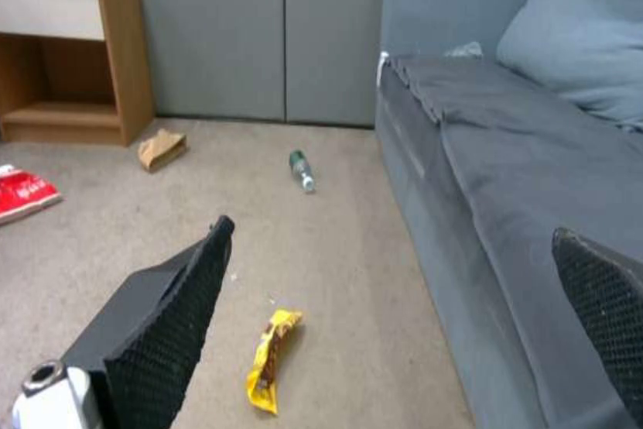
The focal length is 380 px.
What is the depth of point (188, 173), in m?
1.195
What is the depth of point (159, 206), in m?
1.033
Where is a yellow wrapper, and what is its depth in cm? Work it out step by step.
Location: (260, 380)
Opposite edges: (258, 407), (283, 309)
Size in the image = √((283 − 258)² + (407 − 309)²) = 101 px
True size ≈ 17.2 cm
Distance from the camera = focal length × true size / size in the image = 380 × 17.2 / 101 = 64.7 cm
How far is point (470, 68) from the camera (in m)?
1.151
